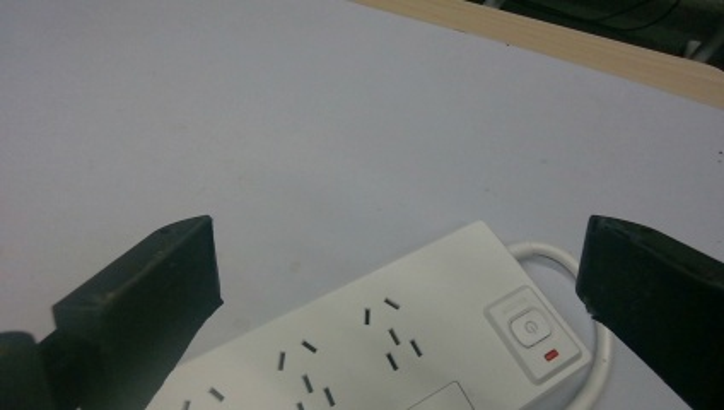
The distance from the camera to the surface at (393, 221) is 238 mm.
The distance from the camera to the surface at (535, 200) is 245 mm.
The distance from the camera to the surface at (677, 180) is 253 mm.
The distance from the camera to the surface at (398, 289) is 187 mm.
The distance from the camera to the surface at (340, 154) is 270 mm.
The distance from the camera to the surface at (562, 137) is 276 mm.
